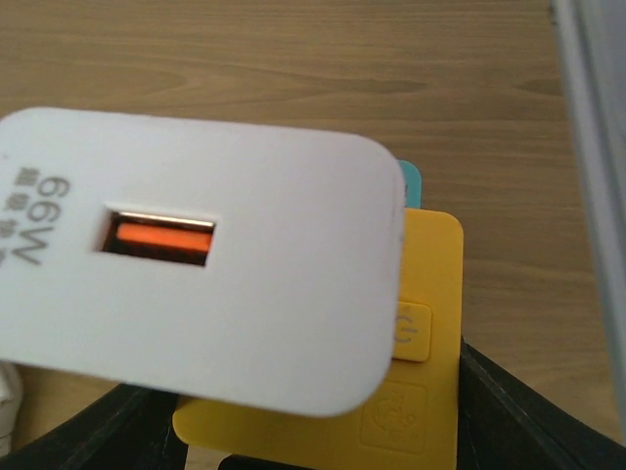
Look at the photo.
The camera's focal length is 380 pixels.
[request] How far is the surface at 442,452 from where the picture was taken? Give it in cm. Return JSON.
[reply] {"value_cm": 7.6}
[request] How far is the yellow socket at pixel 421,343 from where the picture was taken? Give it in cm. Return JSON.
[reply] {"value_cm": 8.1}
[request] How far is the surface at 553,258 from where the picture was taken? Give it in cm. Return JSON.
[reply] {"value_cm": 18.1}
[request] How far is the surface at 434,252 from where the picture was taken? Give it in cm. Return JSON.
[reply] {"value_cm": 9.1}
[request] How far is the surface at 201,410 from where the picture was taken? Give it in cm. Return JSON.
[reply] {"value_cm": 8.1}
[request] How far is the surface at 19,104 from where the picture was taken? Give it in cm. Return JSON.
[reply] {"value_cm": 22.4}
